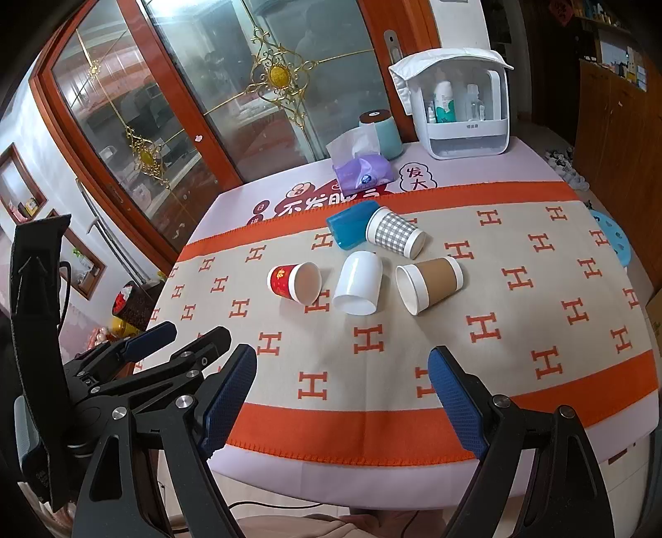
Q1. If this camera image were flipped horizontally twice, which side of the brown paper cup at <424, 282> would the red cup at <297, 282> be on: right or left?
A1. left

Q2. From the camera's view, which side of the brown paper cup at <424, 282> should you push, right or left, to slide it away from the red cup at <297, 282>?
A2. left

